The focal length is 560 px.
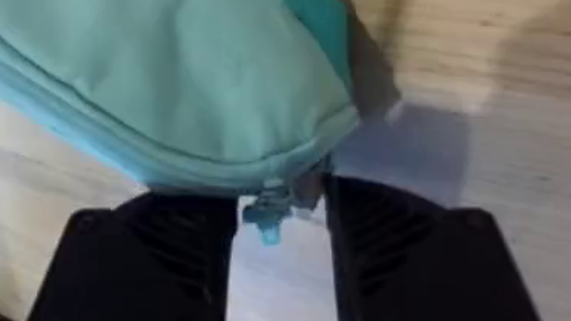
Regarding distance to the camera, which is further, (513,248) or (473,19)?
(513,248)

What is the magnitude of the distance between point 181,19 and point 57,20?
0.127 ft

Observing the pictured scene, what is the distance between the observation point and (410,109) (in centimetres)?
21.3

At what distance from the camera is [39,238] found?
36.6 centimetres

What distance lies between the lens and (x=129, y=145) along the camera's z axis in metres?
0.185

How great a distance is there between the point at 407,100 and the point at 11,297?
1.119 feet

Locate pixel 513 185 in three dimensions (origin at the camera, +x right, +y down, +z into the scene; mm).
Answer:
(82, 9, 205)

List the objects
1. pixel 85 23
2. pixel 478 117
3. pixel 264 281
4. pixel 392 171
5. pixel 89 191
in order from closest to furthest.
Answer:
pixel 85 23, pixel 478 117, pixel 392 171, pixel 264 281, pixel 89 191

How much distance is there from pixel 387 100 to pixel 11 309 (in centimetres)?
34.4

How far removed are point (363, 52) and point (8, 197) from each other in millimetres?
268

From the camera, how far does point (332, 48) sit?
0.207 m

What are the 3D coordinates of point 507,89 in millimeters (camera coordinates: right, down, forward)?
(76, -24, 194)

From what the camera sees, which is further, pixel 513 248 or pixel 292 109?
pixel 513 248

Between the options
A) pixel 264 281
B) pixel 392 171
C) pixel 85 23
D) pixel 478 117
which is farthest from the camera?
pixel 264 281

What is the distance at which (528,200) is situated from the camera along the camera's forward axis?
0.673ft

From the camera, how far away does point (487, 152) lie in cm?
20.5

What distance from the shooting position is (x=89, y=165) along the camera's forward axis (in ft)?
1.030

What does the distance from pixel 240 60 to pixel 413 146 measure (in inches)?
3.17

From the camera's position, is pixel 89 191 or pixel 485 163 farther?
pixel 89 191

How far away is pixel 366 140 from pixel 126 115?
9.8cm

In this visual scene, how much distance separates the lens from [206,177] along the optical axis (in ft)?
0.600

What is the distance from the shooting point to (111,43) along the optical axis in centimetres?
17.2

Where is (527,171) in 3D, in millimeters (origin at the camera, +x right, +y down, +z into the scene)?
(86, 4, 201)
